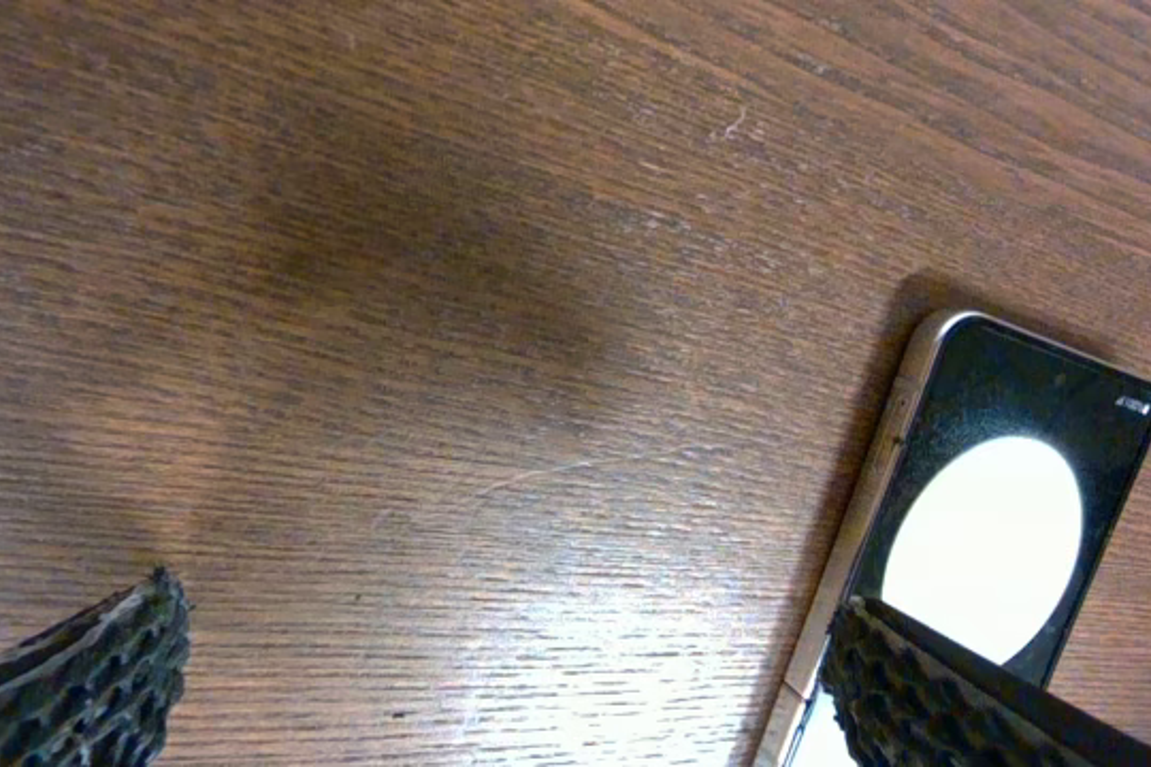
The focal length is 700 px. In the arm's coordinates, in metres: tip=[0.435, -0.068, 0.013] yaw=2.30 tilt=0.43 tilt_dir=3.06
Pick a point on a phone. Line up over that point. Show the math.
Phone: at (1015, 429)
Where the gripper would land: (474, 567)
Offset right in the image ≈ 0.114 m
Offset up in the image ≈ 0.018 m
Image right, in the arm's axes = (cos(yaw), sin(yaw)) = (cos(2.30), sin(2.30)) = (-0.666, 0.746)
Image up, in the arm's axes = (-sin(yaw), cos(yaw)) = (-0.746, -0.666)
Move = offset right * image right + offset up * image up = 0.114 * (-0.666, 0.746) + 0.018 * (-0.746, -0.666) = (-0.089, 0.073) m
Target = tip + move = (0.435, -0.068) + (-0.089, 0.073) = (0.346, 0.005) m
Distance to move = sqrt((-0.089)^2 + 0.073^2) = 0.115 m
Lined up already (within 0.02 m)? 0.115 >= 0.02, so no
